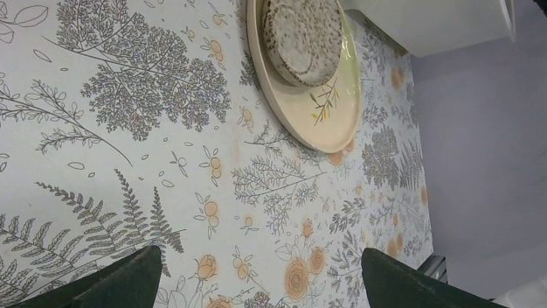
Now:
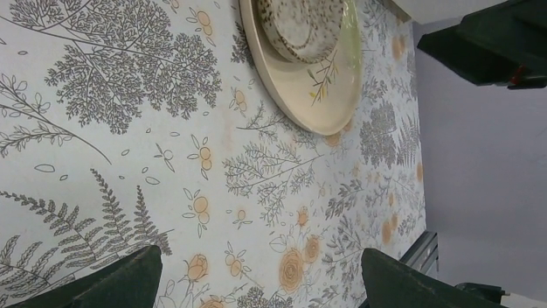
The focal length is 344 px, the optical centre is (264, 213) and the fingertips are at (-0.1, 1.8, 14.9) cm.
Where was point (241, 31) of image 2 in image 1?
[248, 58]
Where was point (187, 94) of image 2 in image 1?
[200, 110]
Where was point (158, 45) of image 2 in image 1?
[176, 68]
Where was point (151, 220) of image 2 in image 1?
[166, 219]
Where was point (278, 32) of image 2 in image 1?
[281, 58]
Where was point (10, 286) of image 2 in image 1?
[41, 266]
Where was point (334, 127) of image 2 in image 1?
[336, 146]
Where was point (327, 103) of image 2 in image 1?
[329, 124]
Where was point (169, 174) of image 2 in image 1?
[182, 179]
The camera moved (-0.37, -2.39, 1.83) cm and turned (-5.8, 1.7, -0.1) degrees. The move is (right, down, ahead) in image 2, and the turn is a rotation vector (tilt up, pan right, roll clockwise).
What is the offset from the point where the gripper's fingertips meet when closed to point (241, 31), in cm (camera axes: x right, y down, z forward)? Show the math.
Same point in image 1: (248, 58)
Lens distortion: small
Without the rotation = (248, 58) rotated by (5.8, -1.7, 0.1) degrees = (237, 14)
Shift in y = 14 - 31 = -17 px
Pixels from centre = 14 - 213 = -199 px
Depth = (focal length × move down - pixels from centre × move ahead) / shift = (344 × (-2.39) - (-199) × 1.83) / (-17) = (-822.16 - (-364.17)) / (-17) = -457.99 / (-17) = 26.9 cm
Right of the camera ≈ -1.8 cm
Down from the camera ≈ -14.4 cm
Offset = (right, down, depth) - fingertips = (-1.8, -14.4, 26.9) - (-0.1, 1.8, 14.9) = (-1.7, -16.2, 12.0) cm
Between the fingers? no
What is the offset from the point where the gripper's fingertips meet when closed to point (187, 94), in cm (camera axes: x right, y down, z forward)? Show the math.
Same point in image 1: (200, 110)
Lens distortion: small
Without the rotation = (200, 110) rotated by (5.8, -1.7, 0.1) degrees = (187, 70)
Shift in y = 70 - 94 = -24 px
Pixels from centre = 70 - 213 = -143 px
Depth = (focal length × move down - pixels from centre × move ahead) / shift = (344 × (-2.39) - (-143) × 1.83) / (-24) = (-822.16 - (-261.69)) / (-24) = -560.47 / (-24) = 23.4 cm
Right of the camera = (x - centre x) × depth / focal length = (187 - 264) × 23.4 / 344 = -5.2 cm
Down from the camera = (y - centre y) × depth / focal length = (94 - 213) × 23.4 / 344 = -8.1 cm
Offset = (right, down, depth) - fingertips = (-5.2, -8.1, 23.4) - (-0.1, 1.8, 14.9) = (-5.1, -9.9, 8.5) cm
Between the fingers? no
